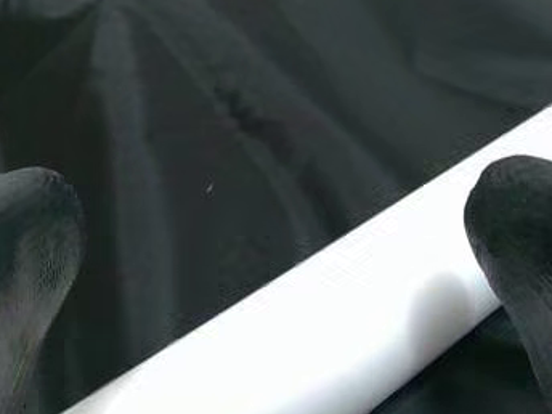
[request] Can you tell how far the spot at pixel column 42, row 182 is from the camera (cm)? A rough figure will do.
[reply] roughly 9 cm
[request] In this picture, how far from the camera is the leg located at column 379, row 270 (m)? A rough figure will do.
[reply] roughly 0.15 m
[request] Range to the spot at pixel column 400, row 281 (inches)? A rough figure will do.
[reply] roughly 6 in
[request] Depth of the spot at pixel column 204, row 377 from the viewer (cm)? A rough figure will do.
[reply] roughly 14 cm
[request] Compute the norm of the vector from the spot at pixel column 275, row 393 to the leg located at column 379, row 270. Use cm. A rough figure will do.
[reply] roughly 4 cm
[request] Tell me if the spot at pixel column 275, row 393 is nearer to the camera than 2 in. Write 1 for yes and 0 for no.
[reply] 0
